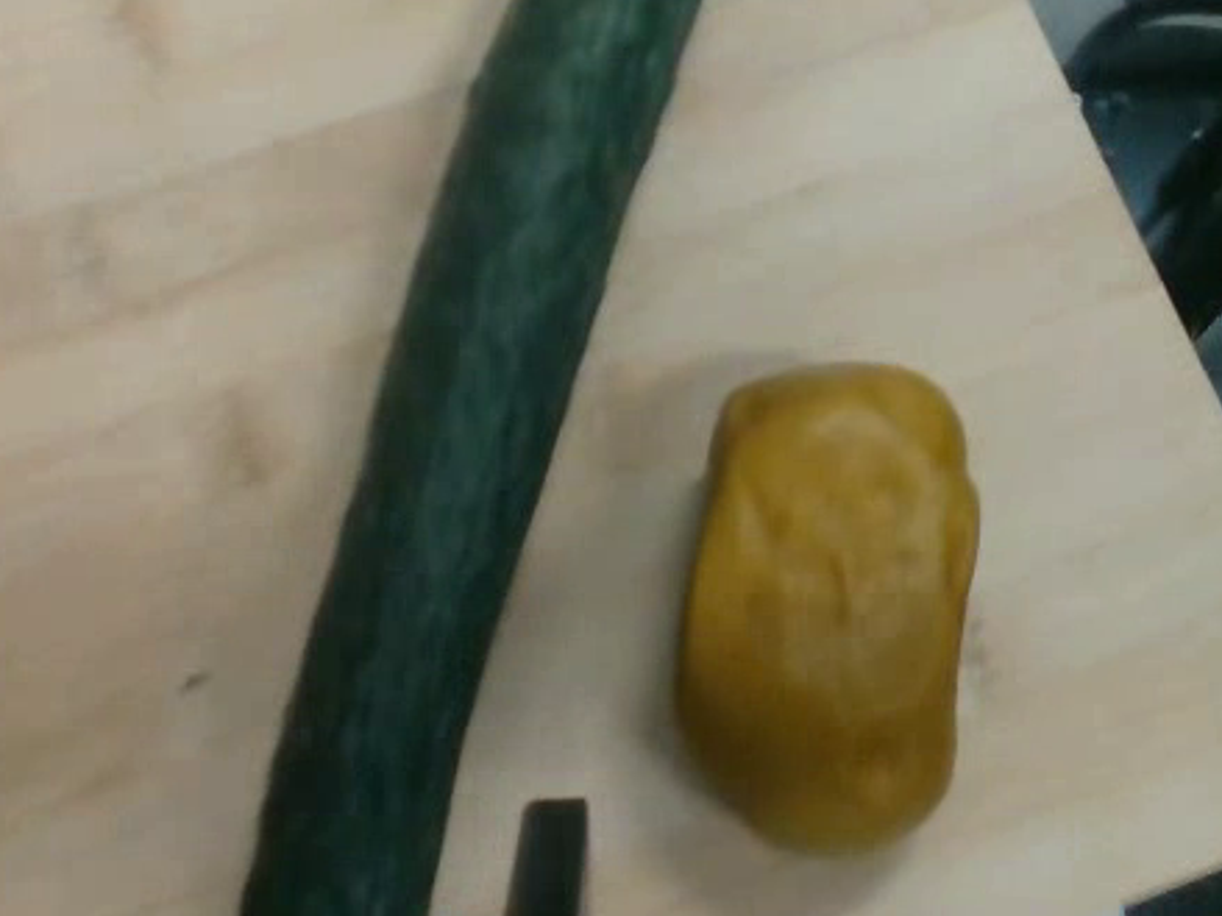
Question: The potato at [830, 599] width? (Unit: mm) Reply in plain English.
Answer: The breadth of the potato at [830, 599] is about 50 mm.

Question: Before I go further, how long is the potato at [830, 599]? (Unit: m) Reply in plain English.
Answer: The longest side of the potato at [830, 599] is approximately 0.091 m.

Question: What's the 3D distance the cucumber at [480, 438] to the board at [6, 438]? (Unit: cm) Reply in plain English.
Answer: distance from the cucumber at [480, 438] to the board at [6, 438] is roughly 10.4 cm

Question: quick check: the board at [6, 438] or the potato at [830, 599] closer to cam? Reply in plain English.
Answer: For the board at [6, 438] versus the potato at [830, 599], closer to the camera is the potato.

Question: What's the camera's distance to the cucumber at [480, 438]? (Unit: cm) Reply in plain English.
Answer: The cucumber at [480, 438] has a depth from the camera of 31.8 cm.

